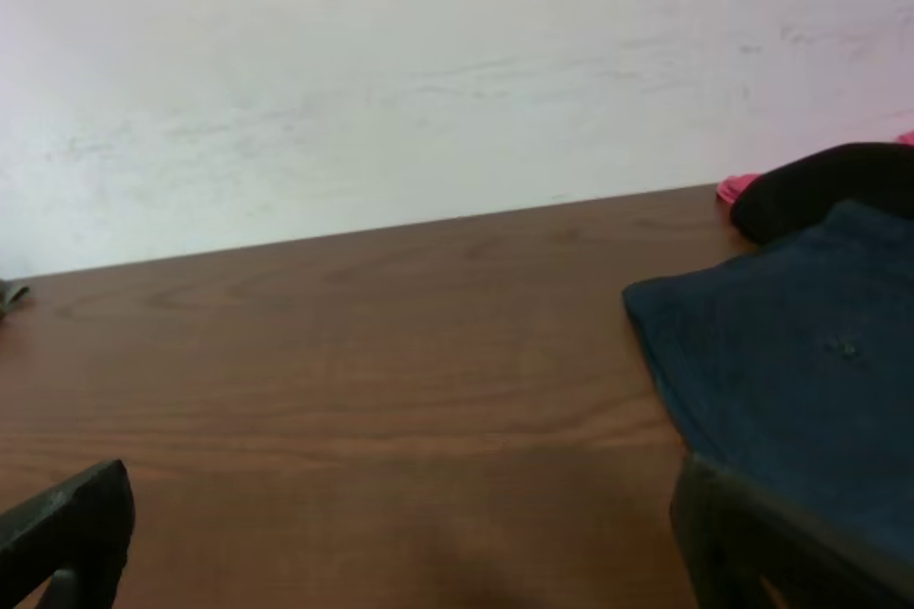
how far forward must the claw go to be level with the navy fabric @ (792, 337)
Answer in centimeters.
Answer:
23.3 centimetres.
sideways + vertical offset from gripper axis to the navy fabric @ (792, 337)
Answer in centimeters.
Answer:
Right 24.8 centimetres and down 9.2 centimetres.
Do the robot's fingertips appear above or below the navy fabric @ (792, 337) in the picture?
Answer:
Below.
